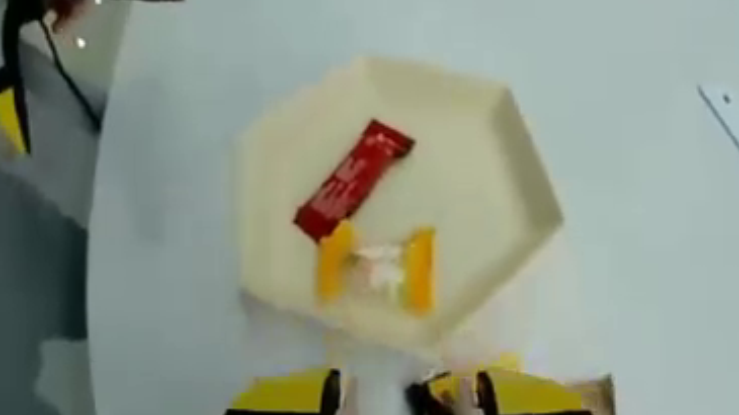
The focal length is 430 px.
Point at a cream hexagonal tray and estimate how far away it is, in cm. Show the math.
Pixel: (470, 181)
Opposite edges: (237, 170), (549, 234)
Size in the image = sqrt((549 - 237)^2 + (234 - 170)^2) = 318 px
Physical size ≈ 21.0 cm
Depth = focal length * physical size / size in the image = 430 * 21.0 / 318 = 28.4 cm
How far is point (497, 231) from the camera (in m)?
0.278
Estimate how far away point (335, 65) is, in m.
0.367
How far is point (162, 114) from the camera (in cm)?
34.6
